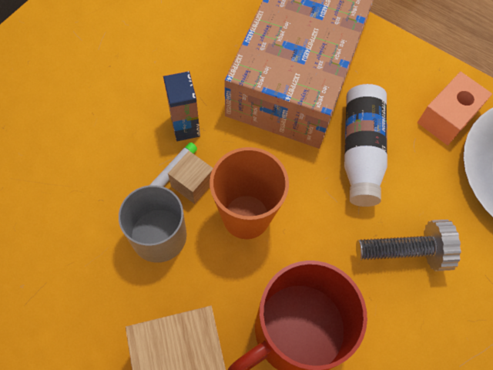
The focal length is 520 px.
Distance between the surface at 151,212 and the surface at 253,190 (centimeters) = 10.4 cm
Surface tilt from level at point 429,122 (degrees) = 90°
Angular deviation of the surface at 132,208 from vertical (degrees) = 1°
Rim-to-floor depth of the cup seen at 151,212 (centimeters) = 5.5 cm
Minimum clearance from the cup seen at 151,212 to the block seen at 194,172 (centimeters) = 2.0 cm
